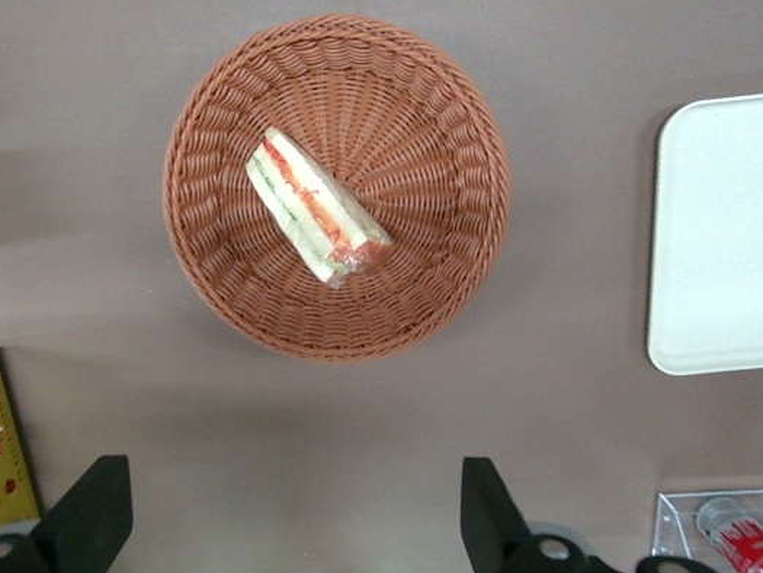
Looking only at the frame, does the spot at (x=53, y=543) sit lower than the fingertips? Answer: yes
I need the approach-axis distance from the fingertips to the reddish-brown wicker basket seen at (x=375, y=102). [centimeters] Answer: 35.6
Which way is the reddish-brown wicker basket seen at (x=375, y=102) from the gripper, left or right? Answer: right
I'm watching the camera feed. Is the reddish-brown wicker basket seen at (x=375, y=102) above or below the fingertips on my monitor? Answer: above
